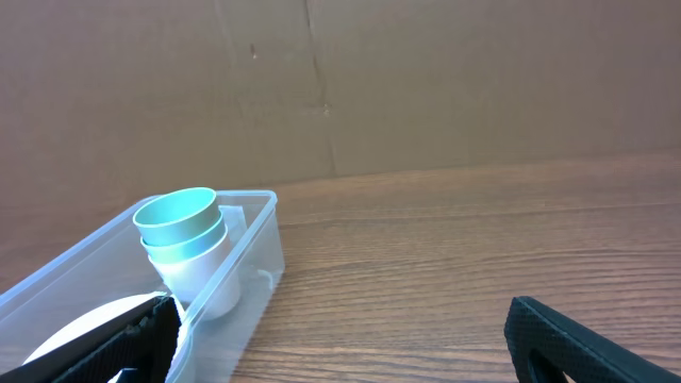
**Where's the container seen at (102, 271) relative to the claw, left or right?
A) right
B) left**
B) left

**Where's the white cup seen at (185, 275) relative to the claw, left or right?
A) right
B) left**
B) left

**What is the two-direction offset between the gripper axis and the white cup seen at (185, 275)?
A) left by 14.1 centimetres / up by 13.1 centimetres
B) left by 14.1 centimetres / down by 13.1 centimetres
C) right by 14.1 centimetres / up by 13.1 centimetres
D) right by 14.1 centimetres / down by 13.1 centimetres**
B) left by 14.1 centimetres / down by 13.1 centimetres

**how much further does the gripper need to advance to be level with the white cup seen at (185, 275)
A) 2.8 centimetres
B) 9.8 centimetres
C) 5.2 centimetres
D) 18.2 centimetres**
D) 18.2 centimetres

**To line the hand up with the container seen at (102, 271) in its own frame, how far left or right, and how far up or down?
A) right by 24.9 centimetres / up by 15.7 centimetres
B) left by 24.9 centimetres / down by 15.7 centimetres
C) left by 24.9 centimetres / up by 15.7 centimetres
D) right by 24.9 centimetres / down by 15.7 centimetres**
B) left by 24.9 centimetres / down by 15.7 centimetres

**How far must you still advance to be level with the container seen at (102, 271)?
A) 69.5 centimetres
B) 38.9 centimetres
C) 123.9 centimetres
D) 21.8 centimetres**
D) 21.8 centimetres

